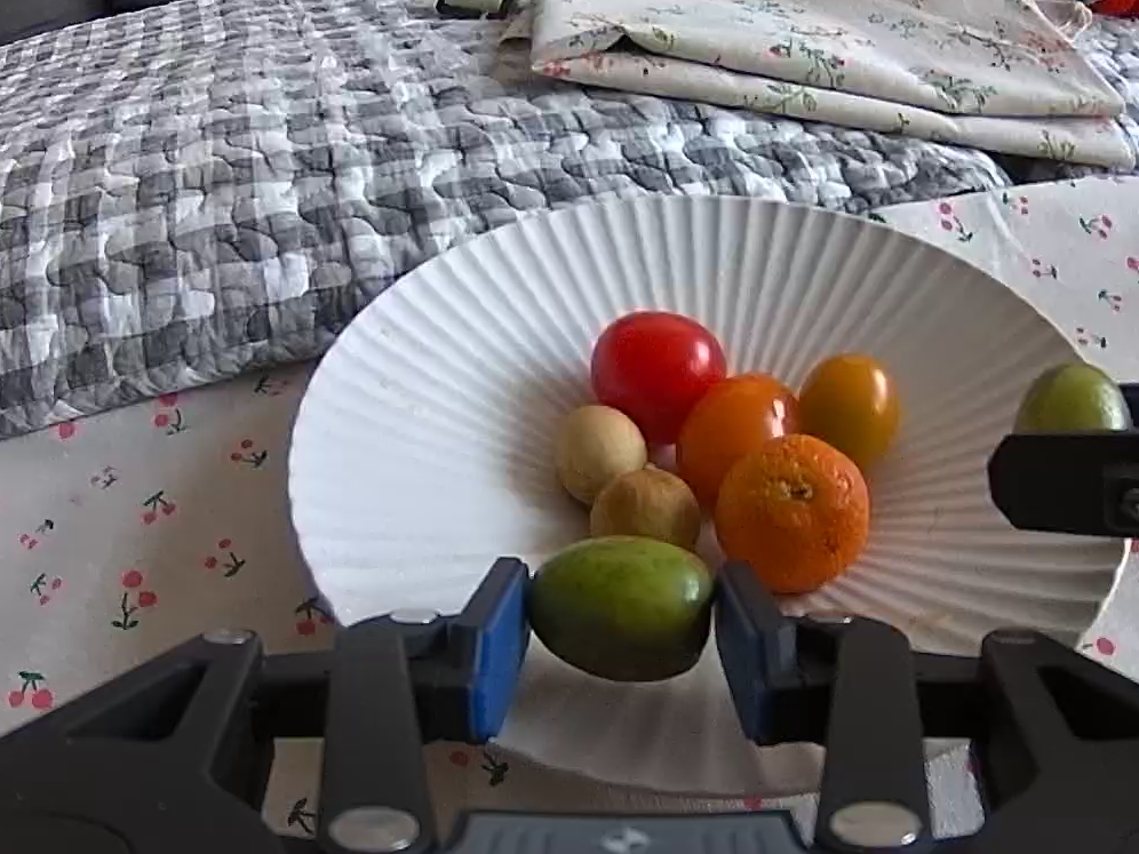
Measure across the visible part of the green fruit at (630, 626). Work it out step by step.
True size ≈ 2.7 cm
Edge pixels: (604, 535), (647, 683)
Size in pixels = √((647 - 604)² + (683 - 535)²) = 154 px
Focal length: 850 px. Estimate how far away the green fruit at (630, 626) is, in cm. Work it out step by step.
Distance from the camera = focal length · true size / size in pixels = 850 · 2.7 / 154 = 14.9 cm
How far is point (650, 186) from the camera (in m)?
0.33
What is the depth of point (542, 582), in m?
0.14
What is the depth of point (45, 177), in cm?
28.9
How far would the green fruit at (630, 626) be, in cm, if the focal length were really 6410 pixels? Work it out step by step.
Distance from the camera = focal length · true size / size in pixels = 6410 · 2.7 / 154 = 112.4 cm
